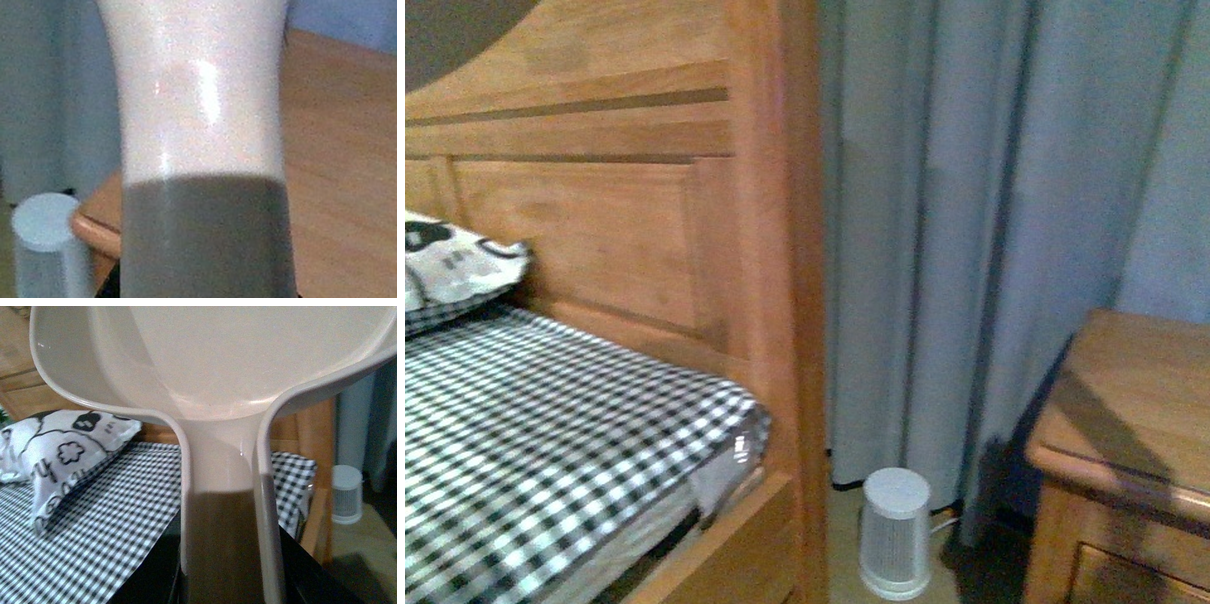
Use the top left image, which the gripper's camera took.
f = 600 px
nearer item, pixel x=345, y=36 vs pixel x=262, y=170 = pixel x=262, y=170
depth of the brush near x=186, y=6 (cm) = 8.3
pixel x=199, y=26 distance to camera (cm) = 8.2
distance from camera to pixel x=183, y=67 (cm) = 8.1
